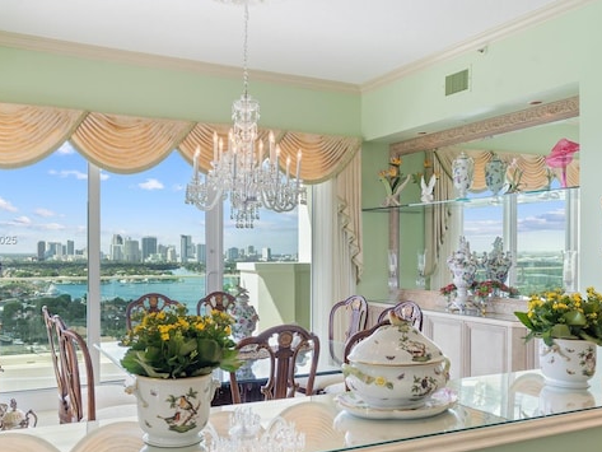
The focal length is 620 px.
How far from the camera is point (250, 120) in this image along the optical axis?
3.58 meters

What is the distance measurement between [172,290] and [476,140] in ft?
8.58

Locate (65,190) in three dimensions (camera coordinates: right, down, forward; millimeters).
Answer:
(-1738, -264, 4478)

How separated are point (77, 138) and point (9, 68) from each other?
2.05 feet

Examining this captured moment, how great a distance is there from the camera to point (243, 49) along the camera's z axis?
4.37m

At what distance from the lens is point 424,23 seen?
3983mm

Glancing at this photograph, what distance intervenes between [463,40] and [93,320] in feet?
10.8

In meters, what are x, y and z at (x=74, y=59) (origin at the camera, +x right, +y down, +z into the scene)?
(-1.59, -1.17, 4.29)

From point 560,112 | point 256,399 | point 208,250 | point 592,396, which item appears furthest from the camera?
point 208,250

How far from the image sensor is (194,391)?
114 centimetres

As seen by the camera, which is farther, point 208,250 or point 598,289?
point 208,250

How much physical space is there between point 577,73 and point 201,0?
7.21ft

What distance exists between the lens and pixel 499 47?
420 cm

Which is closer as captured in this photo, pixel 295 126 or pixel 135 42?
pixel 135 42

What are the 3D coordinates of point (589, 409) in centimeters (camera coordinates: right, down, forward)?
(69, 44, 153)

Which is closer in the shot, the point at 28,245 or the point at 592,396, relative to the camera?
the point at 592,396

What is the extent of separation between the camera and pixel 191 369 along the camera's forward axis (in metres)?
1.16

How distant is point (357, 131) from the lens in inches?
215

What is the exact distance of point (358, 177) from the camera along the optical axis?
540 centimetres

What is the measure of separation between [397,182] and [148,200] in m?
2.13

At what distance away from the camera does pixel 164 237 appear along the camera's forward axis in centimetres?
481

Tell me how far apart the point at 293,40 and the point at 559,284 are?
2368mm

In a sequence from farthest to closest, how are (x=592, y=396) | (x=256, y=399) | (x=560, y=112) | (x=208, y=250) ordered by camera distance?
(x=208, y=250), (x=560, y=112), (x=256, y=399), (x=592, y=396)
